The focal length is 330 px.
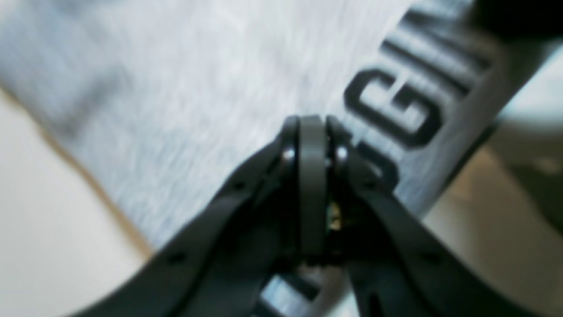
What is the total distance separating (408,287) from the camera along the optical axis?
0.059 m

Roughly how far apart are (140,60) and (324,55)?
3.64 inches

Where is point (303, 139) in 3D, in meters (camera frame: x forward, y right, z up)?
(0.103, 0.007, 0.006)

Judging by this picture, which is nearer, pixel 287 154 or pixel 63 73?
pixel 287 154

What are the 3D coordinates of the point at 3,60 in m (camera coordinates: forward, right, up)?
(0.174, -0.140, 0.050)

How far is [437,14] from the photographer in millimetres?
145

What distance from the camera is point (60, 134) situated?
16.4 centimetres

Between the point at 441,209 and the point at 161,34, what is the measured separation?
0.521 feet

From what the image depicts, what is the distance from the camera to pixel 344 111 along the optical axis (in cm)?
14.7

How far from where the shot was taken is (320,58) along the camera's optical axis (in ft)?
0.508

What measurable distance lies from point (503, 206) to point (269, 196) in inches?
4.06

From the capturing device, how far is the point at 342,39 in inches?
6.07

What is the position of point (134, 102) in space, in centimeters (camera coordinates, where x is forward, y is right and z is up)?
(16.5, -7.1, 2.8)

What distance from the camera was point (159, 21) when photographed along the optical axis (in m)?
0.173

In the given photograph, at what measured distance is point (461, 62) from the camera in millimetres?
138

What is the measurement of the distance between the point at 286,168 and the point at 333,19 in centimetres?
9.6

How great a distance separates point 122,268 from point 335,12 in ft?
0.509

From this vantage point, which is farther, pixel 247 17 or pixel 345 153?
pixel 247 17

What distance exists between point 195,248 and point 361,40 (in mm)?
126

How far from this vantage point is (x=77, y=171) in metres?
0.163
